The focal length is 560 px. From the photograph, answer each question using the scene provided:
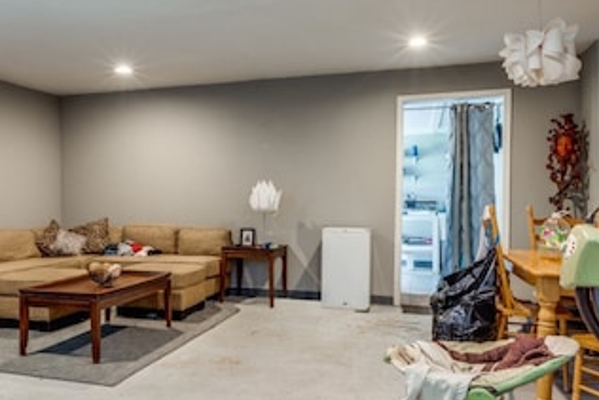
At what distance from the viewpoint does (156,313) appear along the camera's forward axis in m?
5.07

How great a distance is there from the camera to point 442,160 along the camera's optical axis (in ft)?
23.5

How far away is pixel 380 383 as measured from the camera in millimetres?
3462

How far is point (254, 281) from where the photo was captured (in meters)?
6.23

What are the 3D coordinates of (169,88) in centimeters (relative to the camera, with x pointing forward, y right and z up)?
(643, -156, 133)

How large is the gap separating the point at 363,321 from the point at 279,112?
2431 mm

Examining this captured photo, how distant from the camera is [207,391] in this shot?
3.16m

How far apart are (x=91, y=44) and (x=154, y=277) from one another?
2.05 metres

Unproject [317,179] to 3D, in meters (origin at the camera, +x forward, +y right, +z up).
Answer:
(6.10, 0.16, 0.23)

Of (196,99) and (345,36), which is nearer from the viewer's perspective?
(345,36)

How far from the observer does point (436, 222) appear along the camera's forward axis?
7.10 metres

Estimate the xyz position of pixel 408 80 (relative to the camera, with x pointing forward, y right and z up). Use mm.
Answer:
(5902, 1062, 1220)

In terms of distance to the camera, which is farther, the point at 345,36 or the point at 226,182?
the point at 226,182

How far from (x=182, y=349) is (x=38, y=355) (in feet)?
3.34

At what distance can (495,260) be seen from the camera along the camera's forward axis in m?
3.78

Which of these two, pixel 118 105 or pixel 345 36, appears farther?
pixel 118 105

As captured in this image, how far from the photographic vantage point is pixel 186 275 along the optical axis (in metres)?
4.95

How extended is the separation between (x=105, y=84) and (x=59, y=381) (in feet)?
12.9

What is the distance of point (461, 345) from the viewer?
260 centimetres

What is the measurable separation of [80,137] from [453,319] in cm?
497

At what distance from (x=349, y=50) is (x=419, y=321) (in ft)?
8.25
